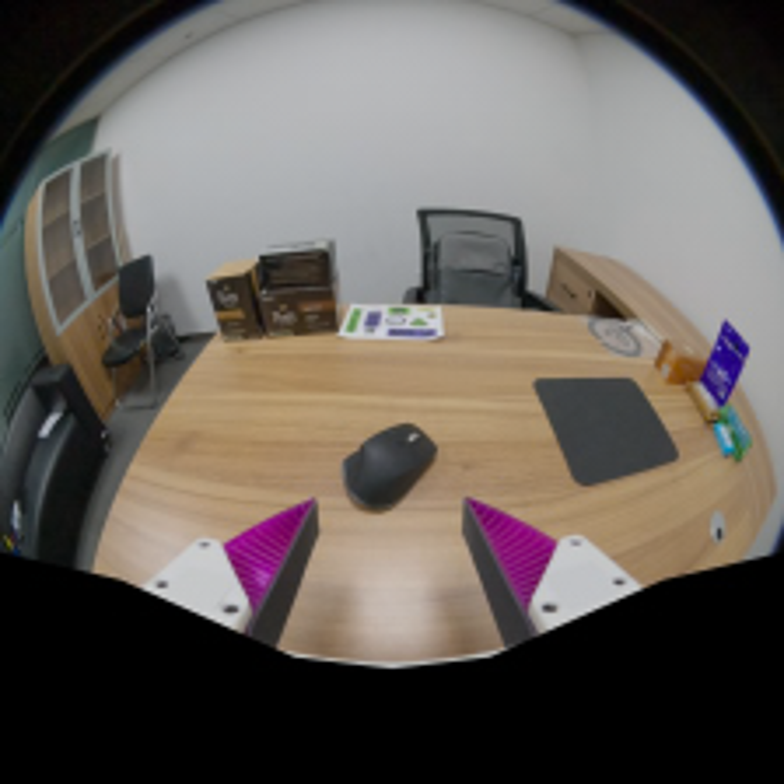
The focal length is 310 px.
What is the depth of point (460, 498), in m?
0.321
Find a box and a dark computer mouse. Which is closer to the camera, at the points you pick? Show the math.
Box: at (232, 288), depth ≈ 49.2 cm
Dark computer mouse: at (386, 463), depth ≈ 31.0 cm
Comparison: 31.0 < 49.2
Closer: dark computer mouse
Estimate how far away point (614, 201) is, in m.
1.101
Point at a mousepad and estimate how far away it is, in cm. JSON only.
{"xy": [607, 428], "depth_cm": 38.2}
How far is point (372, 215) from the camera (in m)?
1.465
